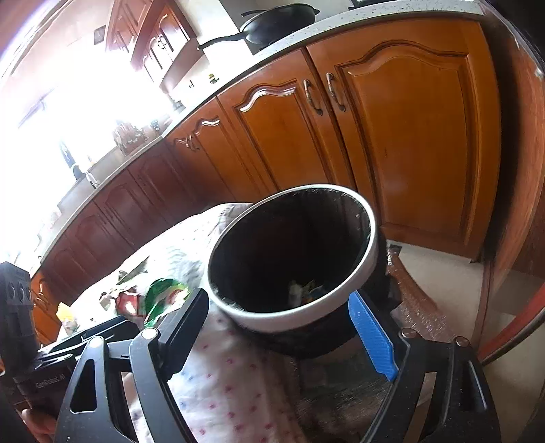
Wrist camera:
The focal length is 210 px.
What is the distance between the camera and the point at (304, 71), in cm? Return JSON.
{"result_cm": 43.0}

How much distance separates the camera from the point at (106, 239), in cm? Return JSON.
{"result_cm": 117.3}

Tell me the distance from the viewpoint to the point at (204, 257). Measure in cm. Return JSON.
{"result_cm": 31.5}

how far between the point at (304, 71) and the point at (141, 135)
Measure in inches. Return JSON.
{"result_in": 67.2}

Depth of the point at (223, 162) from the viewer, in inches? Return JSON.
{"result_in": 41.3}

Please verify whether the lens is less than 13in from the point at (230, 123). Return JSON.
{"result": false}

